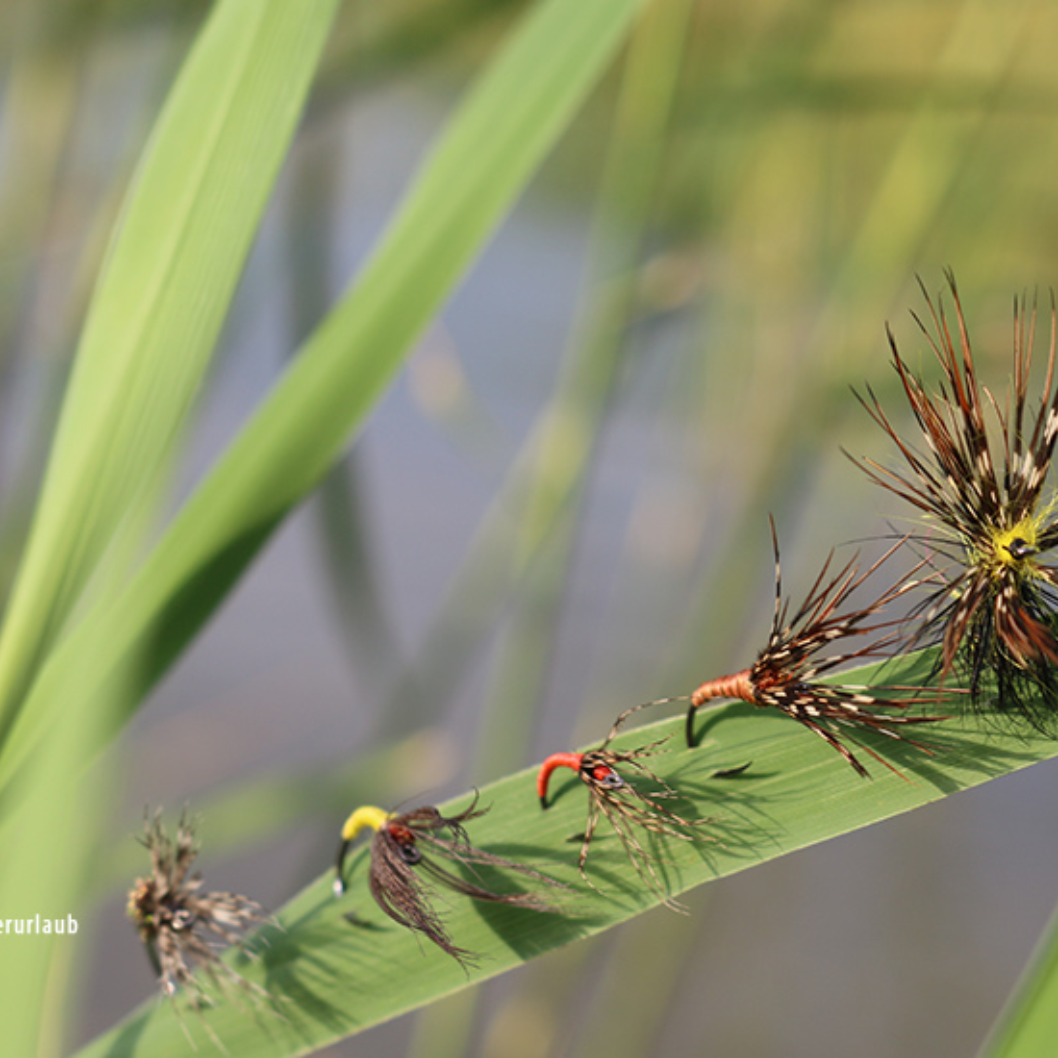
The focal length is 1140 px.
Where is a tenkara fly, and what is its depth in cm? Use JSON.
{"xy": [1018, 508], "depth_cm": 8.6}
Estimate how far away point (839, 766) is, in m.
0.087
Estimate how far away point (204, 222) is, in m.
0.093
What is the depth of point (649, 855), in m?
0.087
